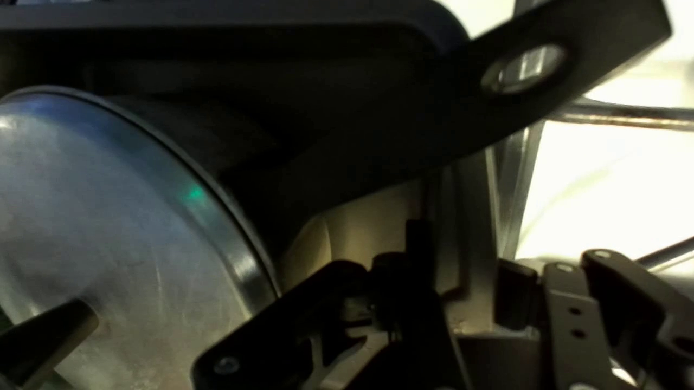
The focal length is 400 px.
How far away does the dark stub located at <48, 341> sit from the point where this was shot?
0.130m

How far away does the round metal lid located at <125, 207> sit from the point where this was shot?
0.113m

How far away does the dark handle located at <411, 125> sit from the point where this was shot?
0.092m

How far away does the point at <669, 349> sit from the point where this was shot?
0.091m

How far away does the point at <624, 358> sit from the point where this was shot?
0.102m

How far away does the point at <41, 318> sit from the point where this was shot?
0.134m

